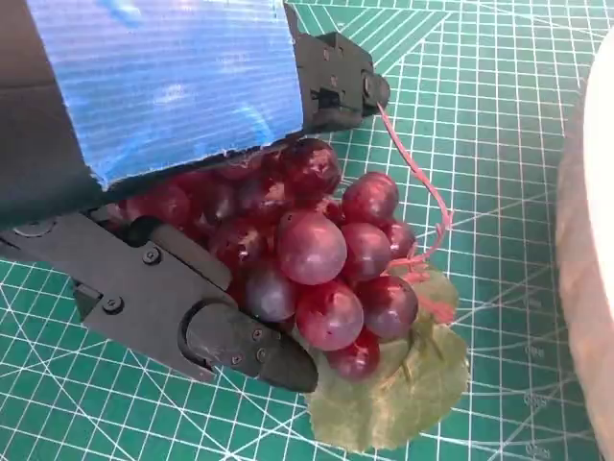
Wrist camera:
the grapes located at x=313, y=258 depth from viewpoint:
4 inches
real distance the grapes located at x=313, y=258 to the point at x=458, y=430:
3 inches
the point at x=161, y=267 to the point at x=284, y=426 straight line:
3 inches
the point at x=284, y=426 distance from viewpoint:
5 inches
